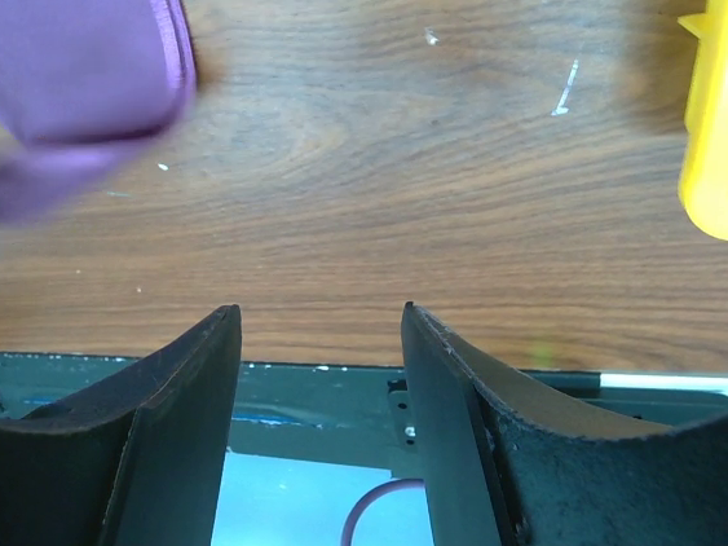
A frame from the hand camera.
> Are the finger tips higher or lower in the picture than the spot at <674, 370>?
In the picture, the finger tips appear higher than the spot at <674, 370>.
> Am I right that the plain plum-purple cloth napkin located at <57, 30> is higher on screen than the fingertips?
Yes.
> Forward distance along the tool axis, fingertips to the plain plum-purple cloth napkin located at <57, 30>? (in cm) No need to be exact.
Approx. 17 cm.
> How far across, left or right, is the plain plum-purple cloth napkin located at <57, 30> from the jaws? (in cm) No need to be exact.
Something like 14 cm to the left.
